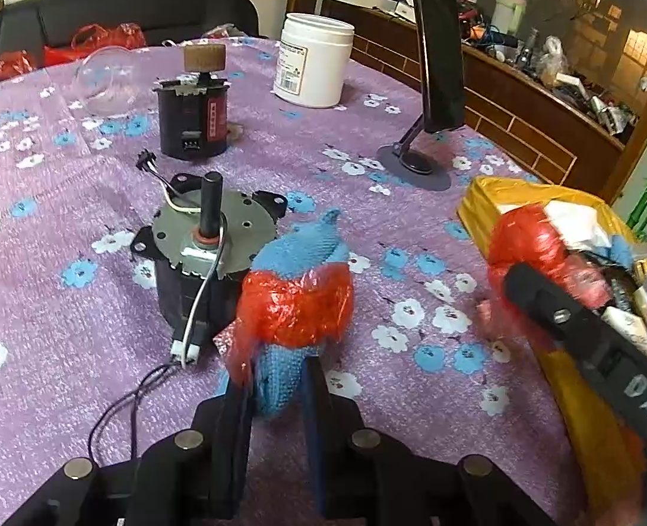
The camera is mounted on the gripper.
Is the surface at (x=196, y=257) less than 80 mm from the camera?
Answer: no
Is the surface at (x=253, y=140) further away from the camera than the surface at (x=40, y=281)?
Answer: yes
Estimate the extra distance from the camera to the surface at (x=501, y=36) compared with the surface at (x=173, y=482).
Answer: roughly 837 mm
